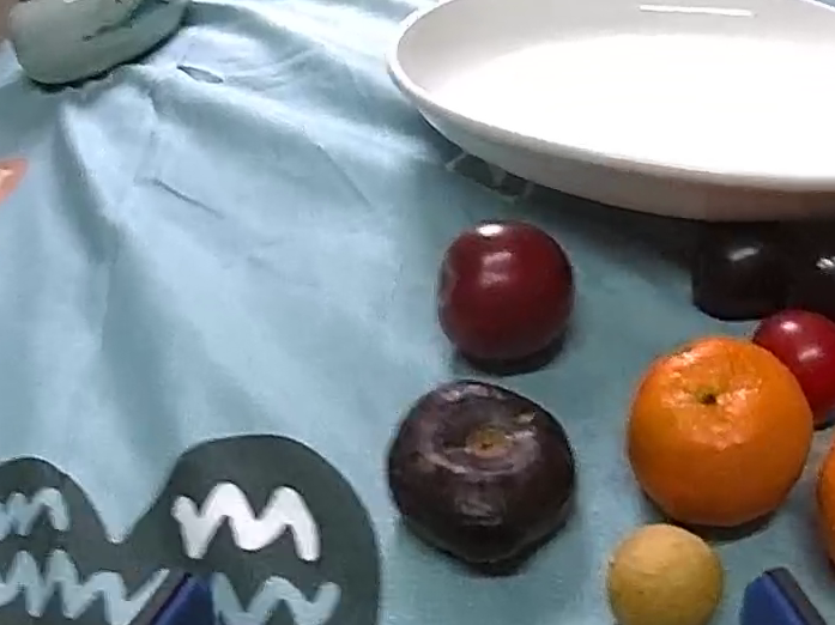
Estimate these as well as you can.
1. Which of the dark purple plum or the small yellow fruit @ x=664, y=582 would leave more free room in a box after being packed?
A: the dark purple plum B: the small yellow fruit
B: the small yellow fruit
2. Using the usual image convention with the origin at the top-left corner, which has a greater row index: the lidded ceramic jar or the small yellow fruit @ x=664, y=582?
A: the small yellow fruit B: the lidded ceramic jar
A: the small yellow fruit
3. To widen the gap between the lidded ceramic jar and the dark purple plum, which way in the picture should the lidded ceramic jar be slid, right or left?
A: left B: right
A: left
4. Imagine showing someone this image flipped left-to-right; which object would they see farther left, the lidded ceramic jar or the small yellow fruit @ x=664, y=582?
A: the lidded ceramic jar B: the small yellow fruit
B: the small yellow fruit
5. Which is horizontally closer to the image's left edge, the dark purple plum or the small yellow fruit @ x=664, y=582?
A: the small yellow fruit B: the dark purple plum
B: the dark purple plum
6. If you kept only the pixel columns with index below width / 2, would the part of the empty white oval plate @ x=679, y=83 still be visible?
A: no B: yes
A: no
